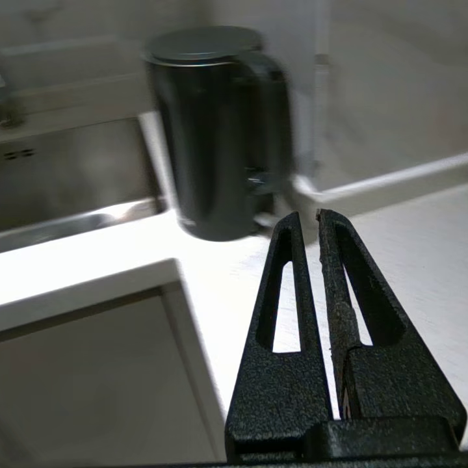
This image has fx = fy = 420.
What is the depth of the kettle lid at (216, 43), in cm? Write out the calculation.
Actual span ≈ 12.2 cm
Edges: (147, 51), (261, 38)
Span in the image = √((261 - 147)² + (51 - 38)²) = 115 px
Depth = focal length × actual span / span in the image = 420 × 12.2 / 115 = 44.6 cm
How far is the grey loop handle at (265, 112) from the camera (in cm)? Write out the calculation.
Actual span ≈ 15.0 cm
Edges: (259, 51), (273, 192)
Span in the image = √((273 - 259)² + (192 - 51)²) = 142 px
Depth = focal length × actual span / span in the image = 420 × 15.0 / 142 = 44.4 cm
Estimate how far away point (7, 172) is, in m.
0.861
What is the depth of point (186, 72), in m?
0.425
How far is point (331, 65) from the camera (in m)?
0.469
